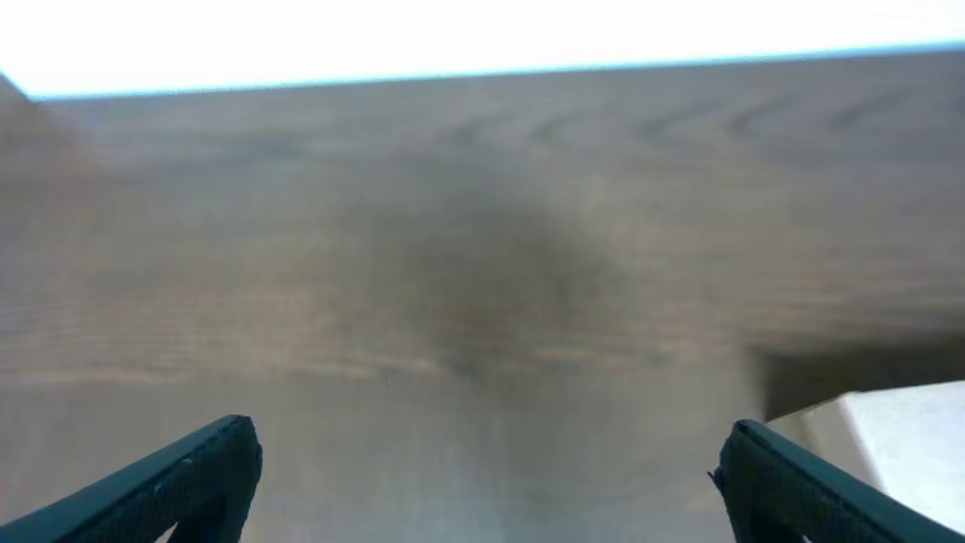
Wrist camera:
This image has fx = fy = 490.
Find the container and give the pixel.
890,427
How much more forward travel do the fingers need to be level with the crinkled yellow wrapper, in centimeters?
I'd need a view that shows the crinkled yellow wrapper, and this one doesn't.
